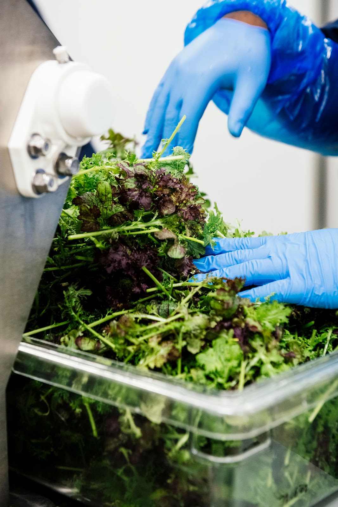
Tell me how far into the scene the green plant stem at (x=116, y=229) sits, measured from the camera. Report lengths in inches.
Answer:
22.7
Between the spot at (x=156, y=292) and the spot at (x=13, y=80), which is nearer the lens?
Answer:
spot at (x=13, y=80)
In this picture, how far from the camera is the spot at (x=132, y=356)? Report lengths in inches.
Answer:
20.8
